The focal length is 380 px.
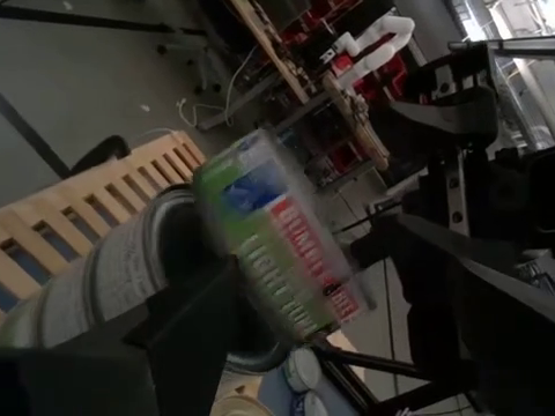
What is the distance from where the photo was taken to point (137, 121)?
92.29 inches

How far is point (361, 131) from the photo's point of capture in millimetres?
2554

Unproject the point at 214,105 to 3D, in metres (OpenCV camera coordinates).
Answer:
(-0.537, -0.888, 3.332)

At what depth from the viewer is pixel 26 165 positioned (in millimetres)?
1565

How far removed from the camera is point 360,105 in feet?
8.69

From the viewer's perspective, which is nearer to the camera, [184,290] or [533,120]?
[184,290]

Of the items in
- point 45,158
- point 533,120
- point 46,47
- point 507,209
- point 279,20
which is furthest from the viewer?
point 533,120

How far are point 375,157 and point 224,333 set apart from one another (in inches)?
104.04

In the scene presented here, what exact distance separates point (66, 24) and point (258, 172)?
264.5 cm

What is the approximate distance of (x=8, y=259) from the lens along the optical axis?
9.92 inches

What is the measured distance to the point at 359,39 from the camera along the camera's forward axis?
8.157 ft

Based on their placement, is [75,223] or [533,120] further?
[533,120]

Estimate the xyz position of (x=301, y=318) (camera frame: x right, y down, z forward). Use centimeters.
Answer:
(0.8, 3.6, 12.2)

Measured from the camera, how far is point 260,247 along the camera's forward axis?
0.12m

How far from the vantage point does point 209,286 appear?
0.284 ft

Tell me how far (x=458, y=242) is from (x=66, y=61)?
2.39 meters

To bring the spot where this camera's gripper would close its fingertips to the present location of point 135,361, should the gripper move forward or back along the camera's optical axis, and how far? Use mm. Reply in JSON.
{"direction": "back", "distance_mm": 49}

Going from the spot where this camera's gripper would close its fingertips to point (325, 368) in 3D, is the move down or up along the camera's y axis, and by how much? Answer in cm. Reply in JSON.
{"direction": "down", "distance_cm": 32.7}

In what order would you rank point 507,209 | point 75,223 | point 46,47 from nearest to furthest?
1. point 507,209
2. point 75,223
3. point 46,47

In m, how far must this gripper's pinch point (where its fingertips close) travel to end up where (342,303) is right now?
0.02

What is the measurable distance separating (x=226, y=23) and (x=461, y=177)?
3272 mm

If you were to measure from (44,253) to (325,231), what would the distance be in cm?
23.4

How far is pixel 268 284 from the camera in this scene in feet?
0.39

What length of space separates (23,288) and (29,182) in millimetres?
1519

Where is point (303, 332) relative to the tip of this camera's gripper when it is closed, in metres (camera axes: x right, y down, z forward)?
(-0.013, 0.021, 0.016)

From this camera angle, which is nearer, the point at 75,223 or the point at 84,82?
the point at 75,223

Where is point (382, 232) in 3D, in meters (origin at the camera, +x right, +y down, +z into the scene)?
(0.042, 0.010, 0.146)
